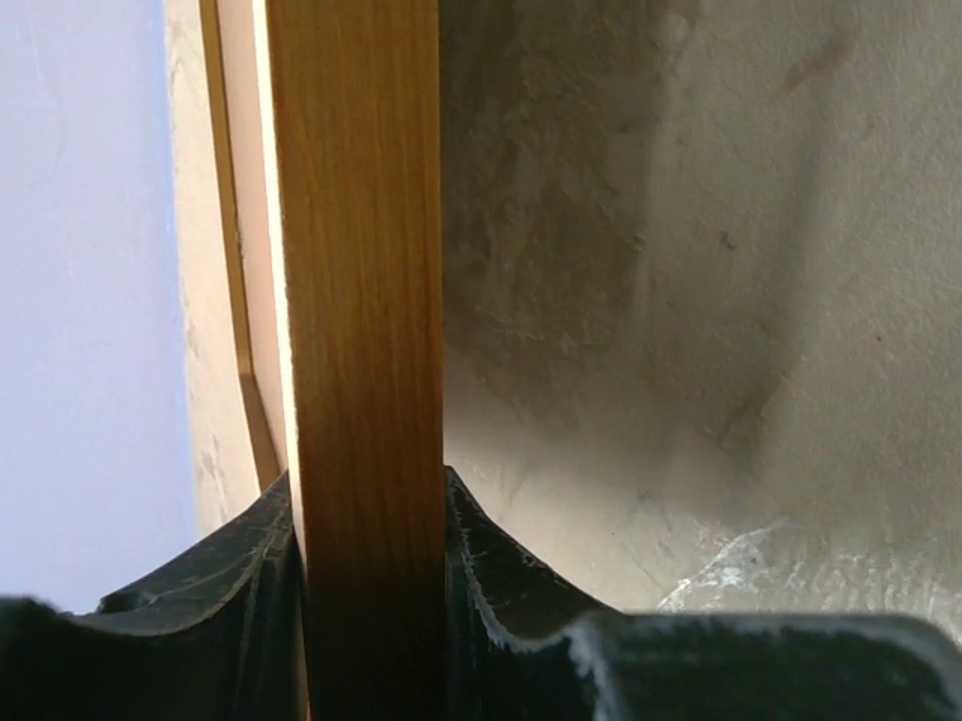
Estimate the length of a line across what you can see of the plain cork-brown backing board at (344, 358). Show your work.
Actual span ≈ 2.1 cm
Opposite edges: (282, 360), (441, 356)
Span in the image = √((441 - 282)² + (360 - 356)²) = 159 px
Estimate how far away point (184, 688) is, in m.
0.050
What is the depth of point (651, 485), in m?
0.167
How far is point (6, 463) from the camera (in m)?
0.622
